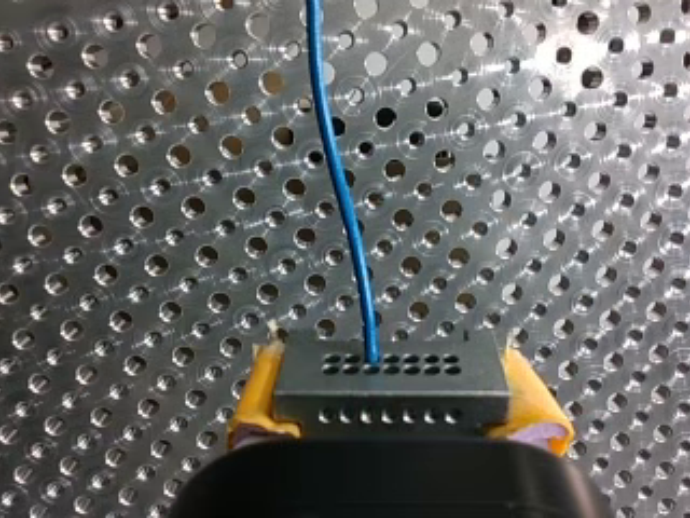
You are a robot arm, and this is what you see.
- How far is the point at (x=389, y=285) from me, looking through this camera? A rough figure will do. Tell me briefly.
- Close to 27 centimeters.
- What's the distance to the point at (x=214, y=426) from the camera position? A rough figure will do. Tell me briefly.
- About 28 centimeters from the camera.
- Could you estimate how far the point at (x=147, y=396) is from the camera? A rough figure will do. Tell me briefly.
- I'd estimate 28 centimeters.
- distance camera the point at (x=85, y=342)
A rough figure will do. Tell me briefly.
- Roughly 27 centimeters.
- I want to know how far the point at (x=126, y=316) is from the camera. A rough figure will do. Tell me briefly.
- That's 27 centimeters.
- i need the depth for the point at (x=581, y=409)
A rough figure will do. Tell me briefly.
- 29 centimeters or so.
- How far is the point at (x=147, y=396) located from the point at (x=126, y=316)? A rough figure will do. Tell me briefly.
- Roughly 4 centimeters.
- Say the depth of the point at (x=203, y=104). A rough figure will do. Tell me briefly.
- Somewhere near 25 centimeters.
